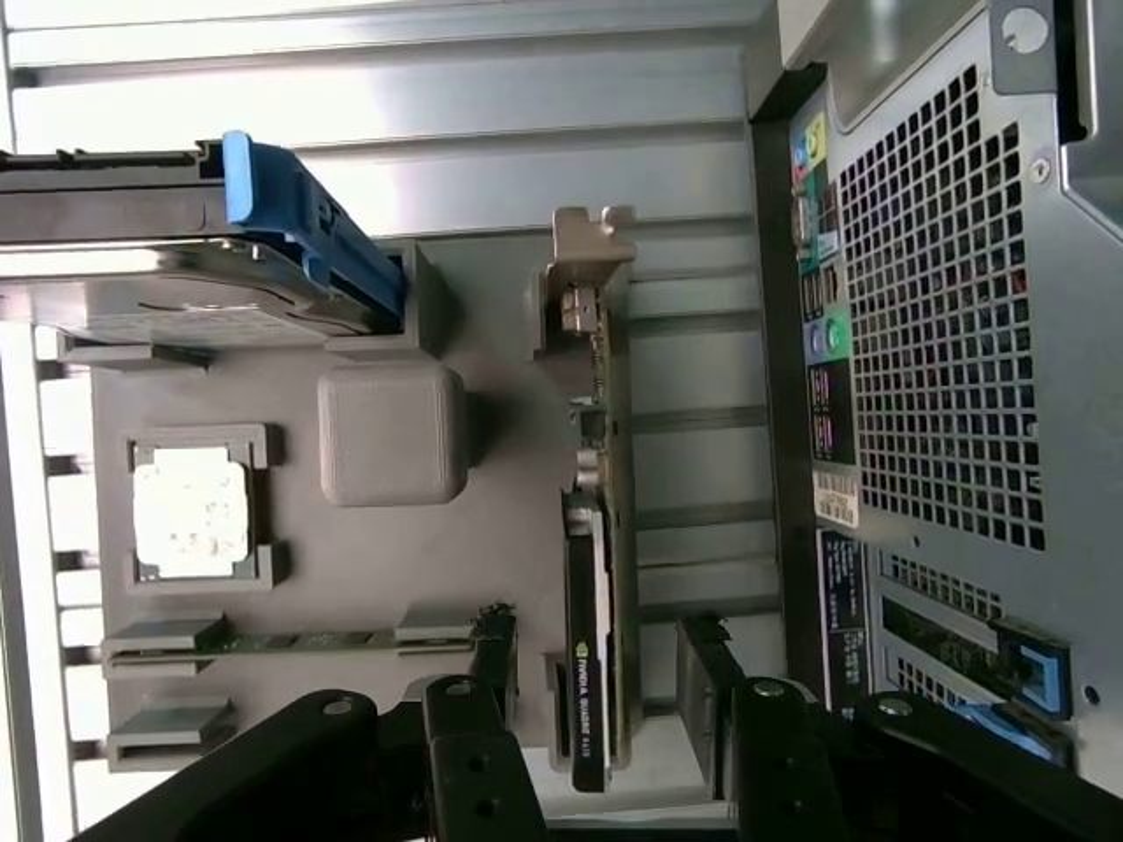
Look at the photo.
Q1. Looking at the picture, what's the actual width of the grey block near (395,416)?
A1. Approx. 3.0 centimetres

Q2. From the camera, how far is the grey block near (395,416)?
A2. Approx. 14.0 centimetres

